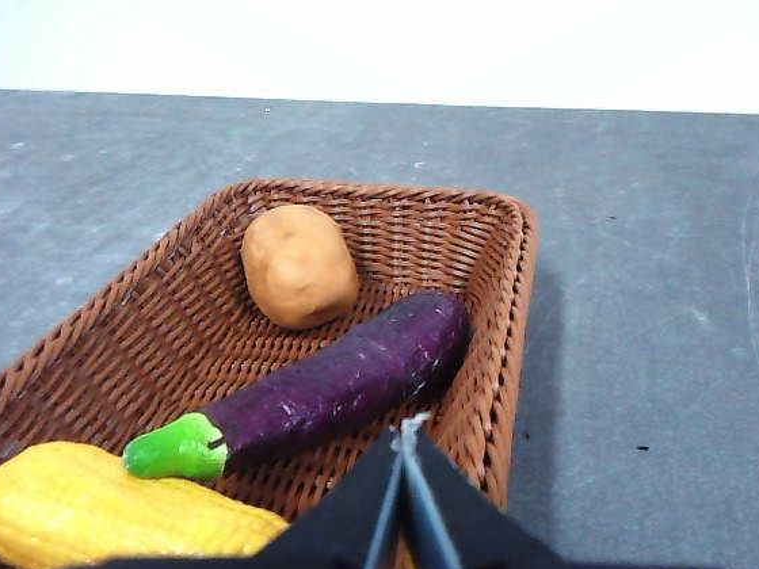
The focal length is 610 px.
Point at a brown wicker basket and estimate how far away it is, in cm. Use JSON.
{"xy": [128, 327], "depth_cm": 28.2}
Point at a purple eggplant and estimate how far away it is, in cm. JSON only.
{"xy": [331, 385], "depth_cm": 24.3}
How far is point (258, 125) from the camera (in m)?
0.667
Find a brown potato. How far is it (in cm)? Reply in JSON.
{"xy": [301, 267], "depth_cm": 29.9}
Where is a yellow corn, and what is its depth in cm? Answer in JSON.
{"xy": [103, 507], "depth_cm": 19.0}
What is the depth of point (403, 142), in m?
0.620
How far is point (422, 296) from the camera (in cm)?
29.8
